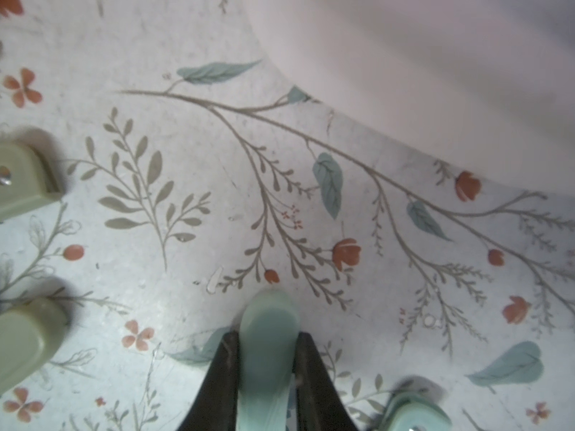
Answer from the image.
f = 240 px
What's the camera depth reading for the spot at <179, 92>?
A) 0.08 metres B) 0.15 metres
A)
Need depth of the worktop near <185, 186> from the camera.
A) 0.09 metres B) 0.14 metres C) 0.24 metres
A)
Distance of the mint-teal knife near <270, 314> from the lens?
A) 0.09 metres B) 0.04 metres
A)
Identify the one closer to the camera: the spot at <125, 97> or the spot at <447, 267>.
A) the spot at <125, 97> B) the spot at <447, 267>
A)
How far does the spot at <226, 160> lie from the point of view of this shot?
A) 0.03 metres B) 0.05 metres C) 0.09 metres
C)
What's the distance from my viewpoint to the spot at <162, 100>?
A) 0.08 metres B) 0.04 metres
A)
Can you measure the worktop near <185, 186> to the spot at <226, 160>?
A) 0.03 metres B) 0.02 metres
B)
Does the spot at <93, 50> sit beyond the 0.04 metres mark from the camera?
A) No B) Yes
B)
